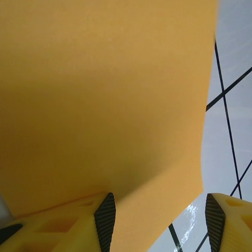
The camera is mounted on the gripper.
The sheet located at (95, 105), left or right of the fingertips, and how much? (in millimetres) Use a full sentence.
The lateral shift required before the jaws line up with the sheet located at (95, 105) is 27 millimetres left.
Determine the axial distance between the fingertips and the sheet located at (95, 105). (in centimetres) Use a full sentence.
In the gripper's forward direction, the gap from the tips to the sheet located at (95, 105) measures 1.4 centimetres.
